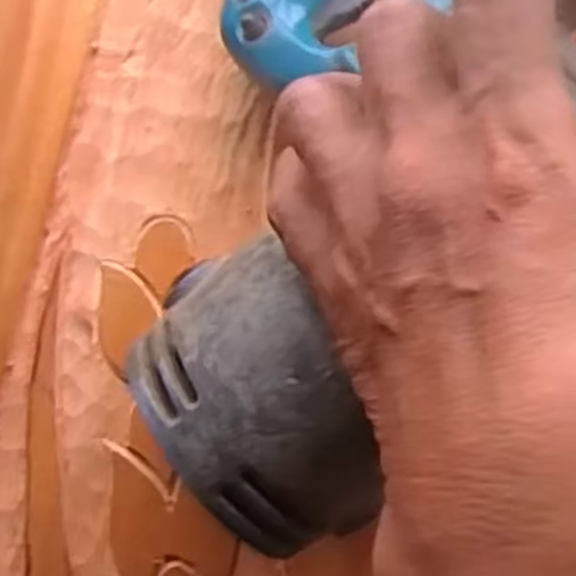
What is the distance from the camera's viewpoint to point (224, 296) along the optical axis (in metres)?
0.283

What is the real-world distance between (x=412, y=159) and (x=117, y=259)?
190 millimetres

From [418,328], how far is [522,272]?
27 mm

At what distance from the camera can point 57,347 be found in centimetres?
37.4

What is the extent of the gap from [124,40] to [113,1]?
0.72 inches

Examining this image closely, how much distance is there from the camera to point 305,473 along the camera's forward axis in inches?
10.88

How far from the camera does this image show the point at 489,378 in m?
0.197

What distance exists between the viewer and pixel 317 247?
0.803ft

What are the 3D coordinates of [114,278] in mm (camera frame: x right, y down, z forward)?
(-75, -4, 374)

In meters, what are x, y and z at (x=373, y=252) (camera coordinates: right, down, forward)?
(0.021, -0.009, 0.222)

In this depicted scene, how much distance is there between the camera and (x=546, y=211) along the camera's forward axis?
0.200 metres

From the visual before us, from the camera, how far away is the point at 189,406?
27.5cm

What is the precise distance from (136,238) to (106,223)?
15mm

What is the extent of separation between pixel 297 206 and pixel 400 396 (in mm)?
69

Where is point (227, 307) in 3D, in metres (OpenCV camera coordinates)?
(-0.020, 0.006, 0.279)

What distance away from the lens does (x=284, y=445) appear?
0.270m

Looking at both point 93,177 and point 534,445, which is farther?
point 93,177

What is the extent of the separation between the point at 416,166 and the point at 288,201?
2.14 inches

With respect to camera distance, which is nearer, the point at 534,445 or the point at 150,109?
the point at 534,445

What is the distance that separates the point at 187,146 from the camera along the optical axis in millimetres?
379
